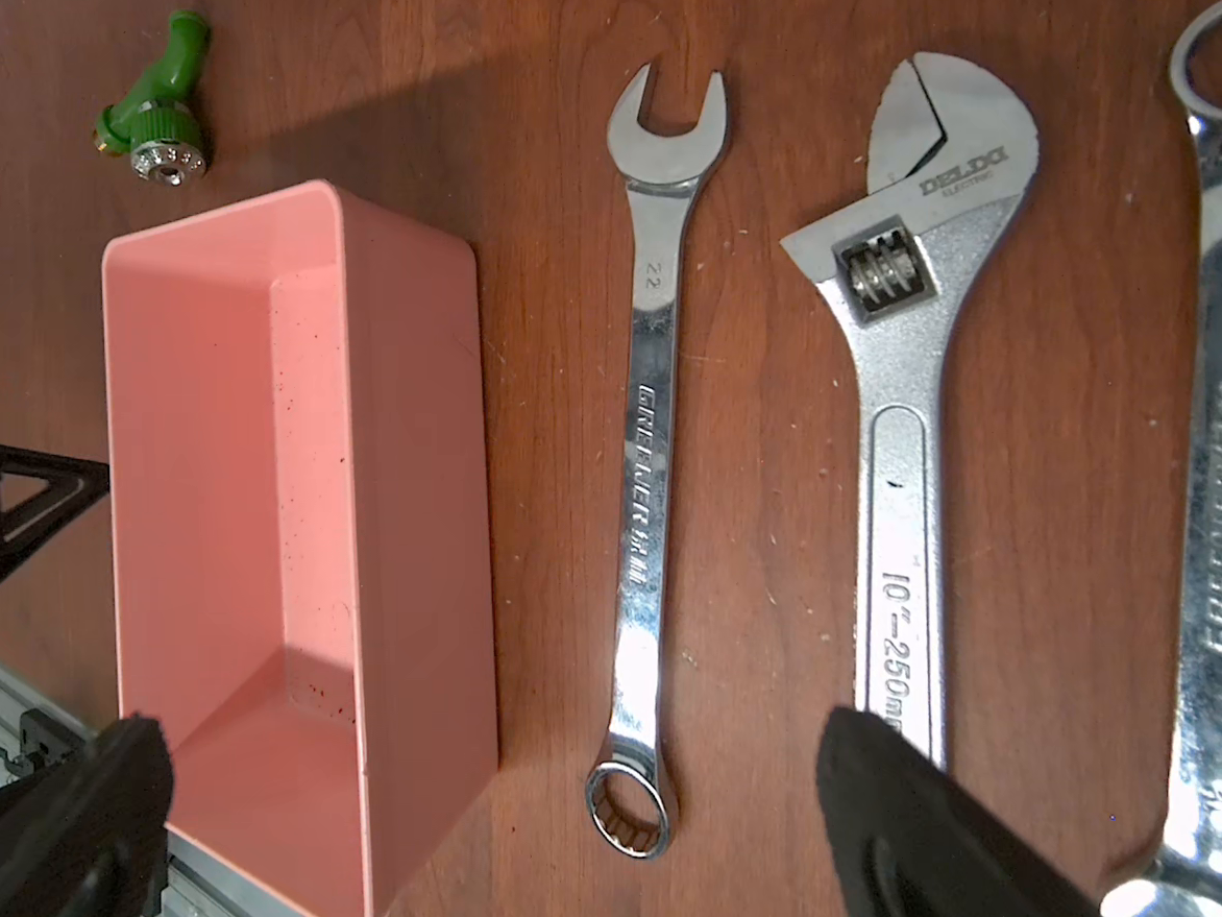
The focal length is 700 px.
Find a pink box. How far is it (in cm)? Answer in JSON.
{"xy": [306, 654], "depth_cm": 35.8}
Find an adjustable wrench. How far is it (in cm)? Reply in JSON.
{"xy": [889, 259], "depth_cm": 19.4}
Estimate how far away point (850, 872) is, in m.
0.09
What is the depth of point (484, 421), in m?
0.29
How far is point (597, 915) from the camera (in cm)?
26.6
